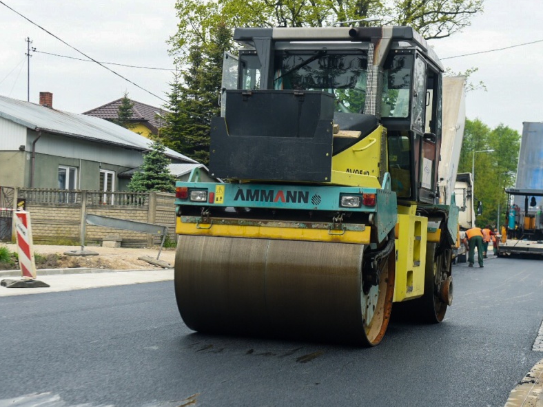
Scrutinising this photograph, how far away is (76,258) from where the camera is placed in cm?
1842

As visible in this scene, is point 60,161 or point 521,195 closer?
point 60,161

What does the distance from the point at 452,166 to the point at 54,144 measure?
55.4ft

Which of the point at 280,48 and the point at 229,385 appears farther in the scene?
the point at 280,48

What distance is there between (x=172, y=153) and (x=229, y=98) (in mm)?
32349

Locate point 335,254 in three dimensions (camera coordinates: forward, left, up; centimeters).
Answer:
(720, -55, -44)

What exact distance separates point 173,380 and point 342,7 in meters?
35.4

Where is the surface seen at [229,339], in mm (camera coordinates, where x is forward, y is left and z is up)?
(7940, 402, -1286)

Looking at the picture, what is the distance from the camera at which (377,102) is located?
874 cm

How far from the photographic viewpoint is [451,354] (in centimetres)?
792

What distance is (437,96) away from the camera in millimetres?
10036

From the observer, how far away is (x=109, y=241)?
2493 centimetres

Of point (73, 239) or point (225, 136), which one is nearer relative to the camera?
point (225, 136)

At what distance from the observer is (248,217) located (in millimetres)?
7665

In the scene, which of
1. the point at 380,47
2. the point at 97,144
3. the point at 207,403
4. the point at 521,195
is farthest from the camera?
the point at 521,195

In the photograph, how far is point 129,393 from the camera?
548 centimetres

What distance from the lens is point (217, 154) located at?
7.49 metres

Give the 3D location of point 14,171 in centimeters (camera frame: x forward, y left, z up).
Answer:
(2739, 840, 103)

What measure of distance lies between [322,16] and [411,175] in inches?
1243

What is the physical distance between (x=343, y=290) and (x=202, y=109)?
40.2 m

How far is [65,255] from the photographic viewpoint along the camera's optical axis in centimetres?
1848

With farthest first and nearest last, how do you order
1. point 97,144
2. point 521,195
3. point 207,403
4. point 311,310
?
point 521,195
point 97,144
point 311,310
point 207,403

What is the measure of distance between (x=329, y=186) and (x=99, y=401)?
3.06m
